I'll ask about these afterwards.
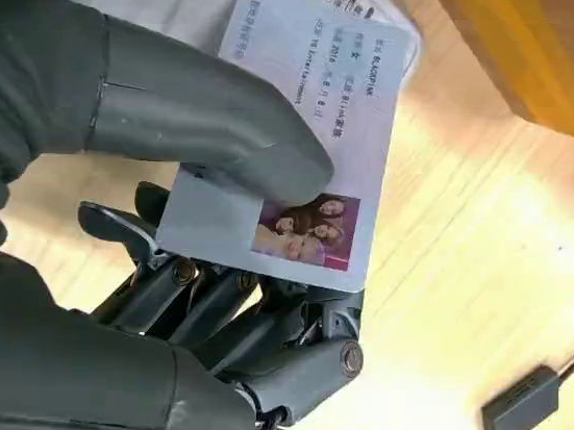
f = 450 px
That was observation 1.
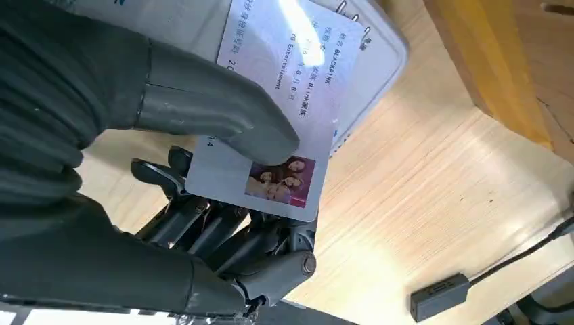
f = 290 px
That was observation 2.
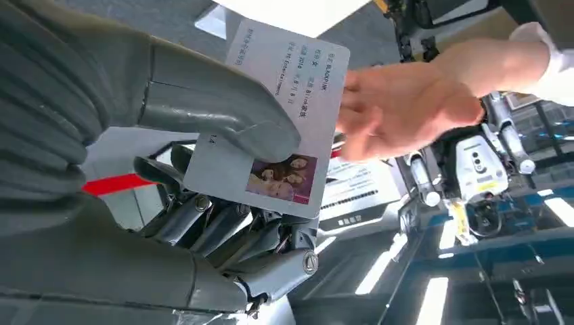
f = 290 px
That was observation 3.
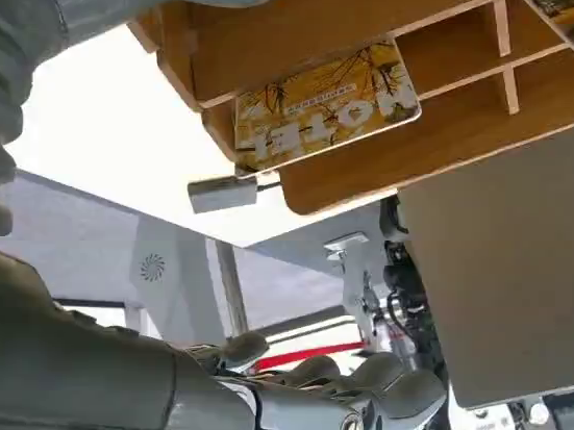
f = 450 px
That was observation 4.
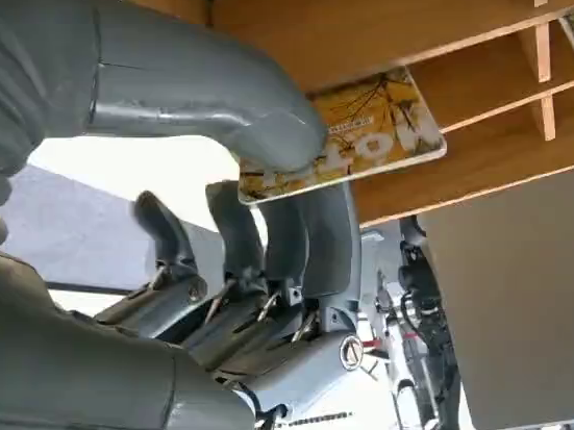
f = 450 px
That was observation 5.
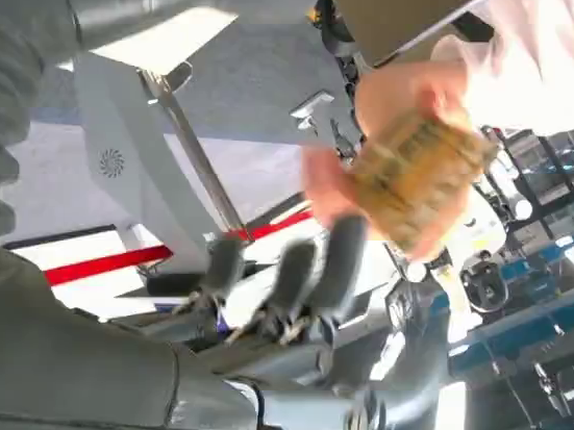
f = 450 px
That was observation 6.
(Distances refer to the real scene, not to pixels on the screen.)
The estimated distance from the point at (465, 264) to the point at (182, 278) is 1221mm.
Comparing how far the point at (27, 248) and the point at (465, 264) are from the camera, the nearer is the point at (465, 264).
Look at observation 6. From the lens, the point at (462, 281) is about 1946mm away.
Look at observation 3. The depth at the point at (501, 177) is 1654mm.
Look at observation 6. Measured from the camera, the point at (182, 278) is 1354mm away.
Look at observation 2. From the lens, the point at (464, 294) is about 348mm away.
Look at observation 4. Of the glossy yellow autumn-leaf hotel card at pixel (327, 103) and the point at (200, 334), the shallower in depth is the glossy yellow autumn-leaf hotel card at pixel (327, 103).
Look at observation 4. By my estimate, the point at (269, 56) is 150mm from the camera.
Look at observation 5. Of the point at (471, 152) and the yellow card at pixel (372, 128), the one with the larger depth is the point at (471, 152).
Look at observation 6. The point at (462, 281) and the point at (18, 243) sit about 2775mm from each other.
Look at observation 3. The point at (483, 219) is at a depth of 1750mm.
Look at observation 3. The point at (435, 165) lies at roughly 1847mm from the camera.
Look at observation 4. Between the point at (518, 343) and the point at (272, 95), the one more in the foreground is the point at (272, 95).
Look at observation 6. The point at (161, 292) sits 1375mm from the camera.
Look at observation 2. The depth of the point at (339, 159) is 212mm.
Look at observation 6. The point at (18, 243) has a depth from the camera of 3059mm.
